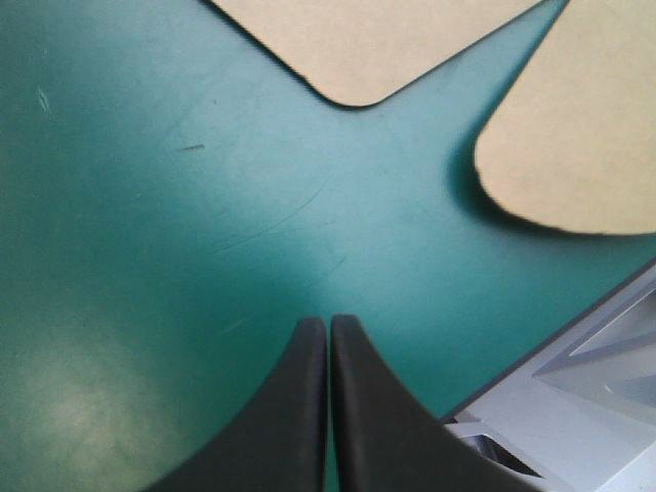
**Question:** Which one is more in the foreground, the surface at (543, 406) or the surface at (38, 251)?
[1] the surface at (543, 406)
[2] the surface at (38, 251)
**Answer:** 2

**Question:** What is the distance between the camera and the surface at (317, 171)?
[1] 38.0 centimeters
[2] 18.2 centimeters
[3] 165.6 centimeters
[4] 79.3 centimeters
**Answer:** 2

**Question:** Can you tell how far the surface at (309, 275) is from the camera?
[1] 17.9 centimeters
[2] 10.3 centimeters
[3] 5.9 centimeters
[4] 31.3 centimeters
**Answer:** 1

